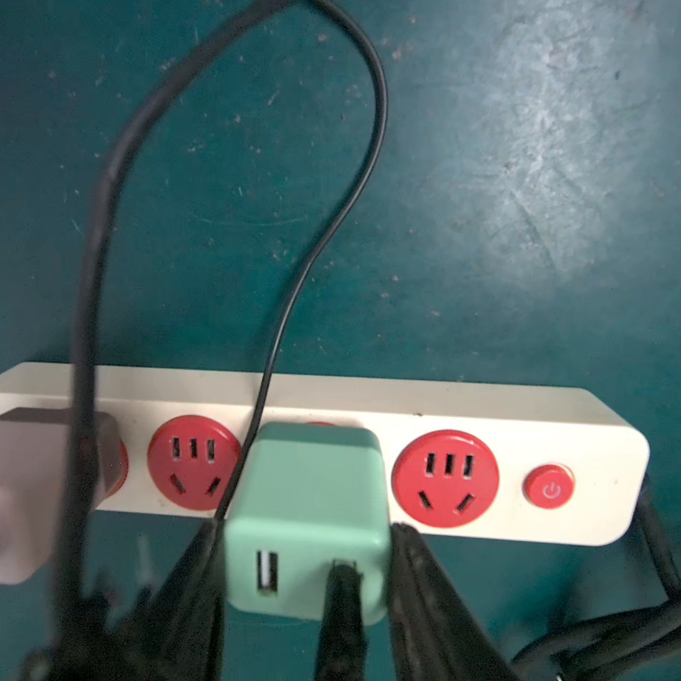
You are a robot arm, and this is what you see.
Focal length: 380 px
Q1. In physical terms, which is narrower: the pale green plug at (310, 521) or the small red button at (548, 486)?
A1. the small red button

Q2. Quick one: in the image, is the small red button at (548, 486) right of the pale green plug at (310, 521) or left of it?
A2. right

